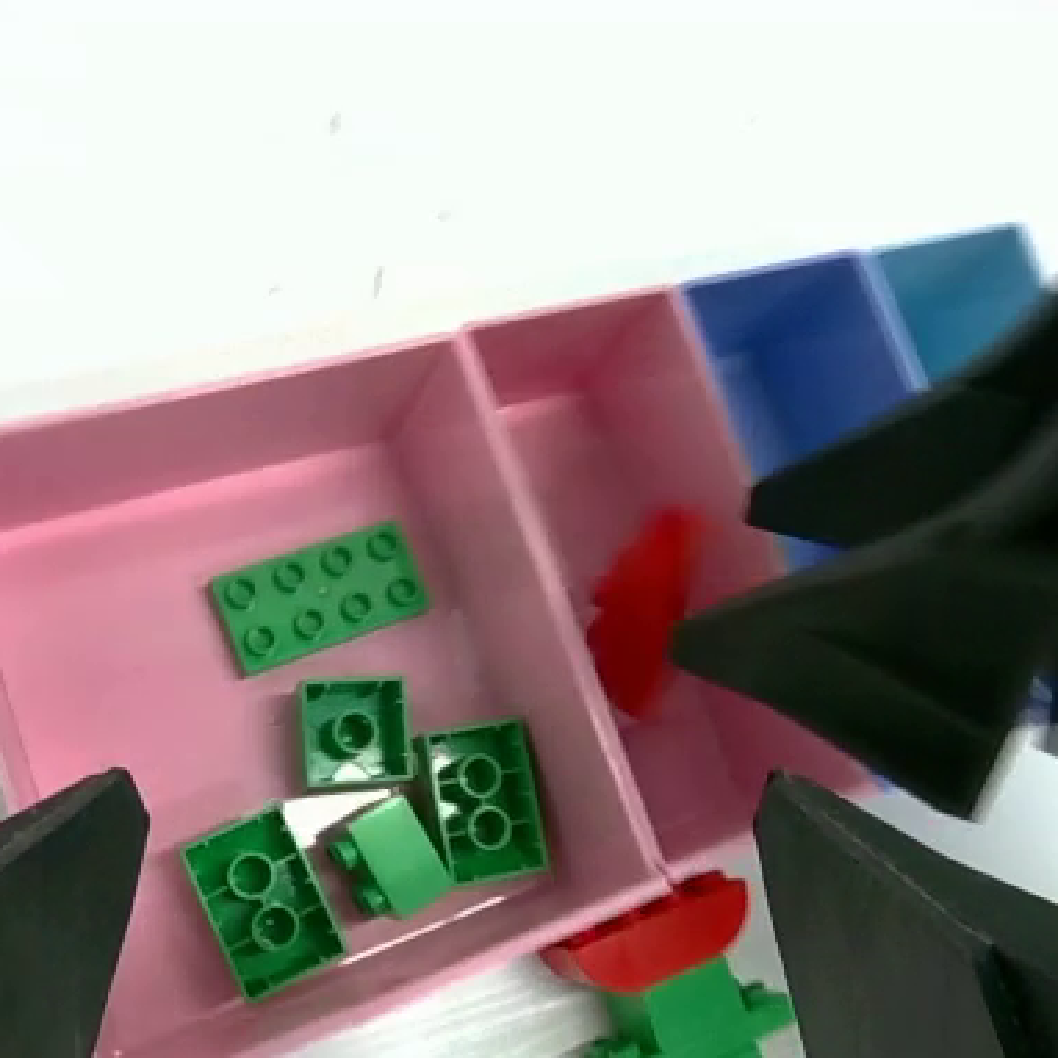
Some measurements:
Which object, the blue bin near (801,333) or the red lego near (685,929), has more distance to the camera?
It would be the blue bin.
how long is the thing, the small green brick near (272,920)
Around 48 mm, longest side.
For my lab report, what is the width of the small green brick near (272,920)?
Just about 32 mm.
So how far is the small green brick near (272,920) from the red lego near (685,929)?
Around 125 mm.
